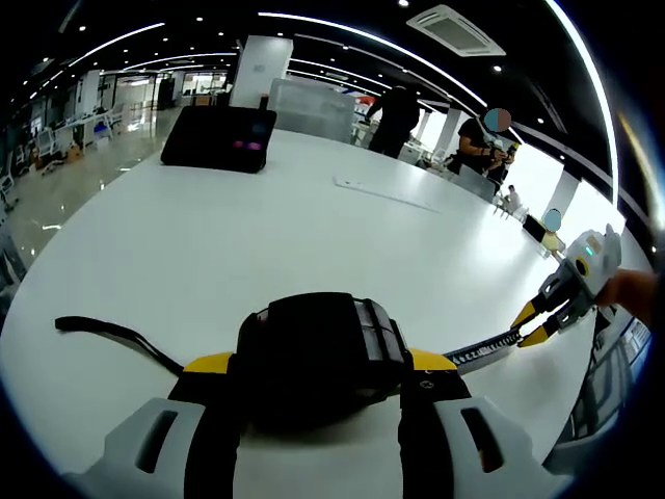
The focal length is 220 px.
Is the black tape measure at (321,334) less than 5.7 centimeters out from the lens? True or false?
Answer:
false
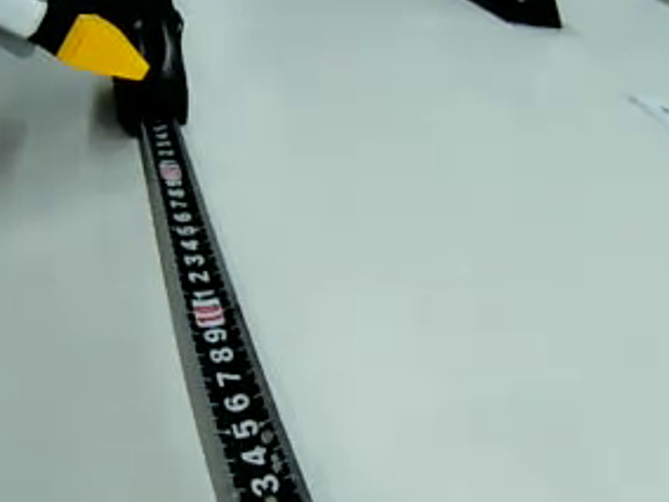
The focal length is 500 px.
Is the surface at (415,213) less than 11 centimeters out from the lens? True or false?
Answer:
false
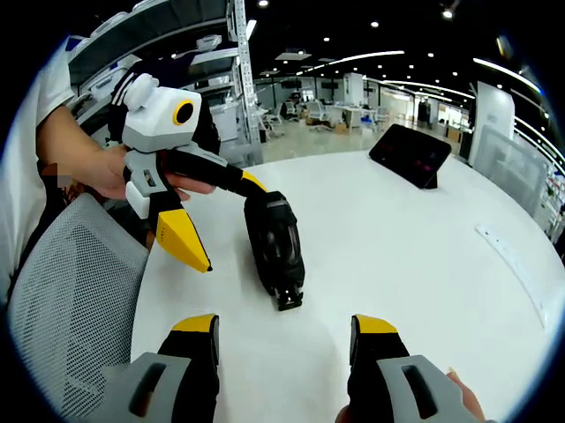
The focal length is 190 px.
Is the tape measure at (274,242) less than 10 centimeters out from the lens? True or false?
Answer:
false
